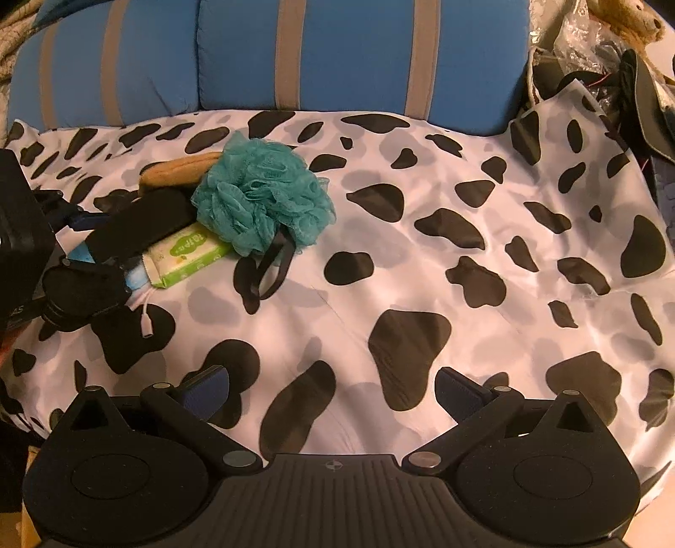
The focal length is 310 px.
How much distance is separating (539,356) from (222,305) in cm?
29.7

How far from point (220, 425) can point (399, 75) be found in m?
0.532

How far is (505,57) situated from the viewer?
35.6 cm

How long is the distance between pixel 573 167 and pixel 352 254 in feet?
1.217

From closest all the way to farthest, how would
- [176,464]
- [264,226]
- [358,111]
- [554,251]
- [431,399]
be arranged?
[176,464]
[431,399]
[264,226]
[554,251]
[358,111]

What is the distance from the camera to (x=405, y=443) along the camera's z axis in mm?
212

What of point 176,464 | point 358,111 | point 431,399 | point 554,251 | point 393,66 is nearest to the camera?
point 176,464

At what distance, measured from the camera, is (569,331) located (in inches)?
9.66

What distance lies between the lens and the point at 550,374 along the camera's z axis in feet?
0.767

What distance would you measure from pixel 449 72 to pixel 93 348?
612 millimetres

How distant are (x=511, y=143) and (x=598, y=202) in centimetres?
19.3

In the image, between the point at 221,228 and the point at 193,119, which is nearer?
the point at 221,228

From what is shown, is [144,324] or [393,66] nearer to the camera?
[144,324]

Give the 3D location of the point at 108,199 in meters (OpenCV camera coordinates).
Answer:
(-0.331, -0.139, 0.364)

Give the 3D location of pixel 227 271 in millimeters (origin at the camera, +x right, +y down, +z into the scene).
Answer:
(-105, -22, 301)

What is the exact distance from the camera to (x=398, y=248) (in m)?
0.300

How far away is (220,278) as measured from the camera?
0.297 m

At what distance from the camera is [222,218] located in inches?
10.06

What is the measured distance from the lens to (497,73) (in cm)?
37.7

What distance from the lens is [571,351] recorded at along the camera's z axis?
0.237 metres

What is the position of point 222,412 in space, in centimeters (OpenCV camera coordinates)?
(-8.8, 9.3, 22.7)

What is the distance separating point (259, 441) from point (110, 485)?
0.643 ft

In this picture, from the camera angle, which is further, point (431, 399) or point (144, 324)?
point (144, 324)
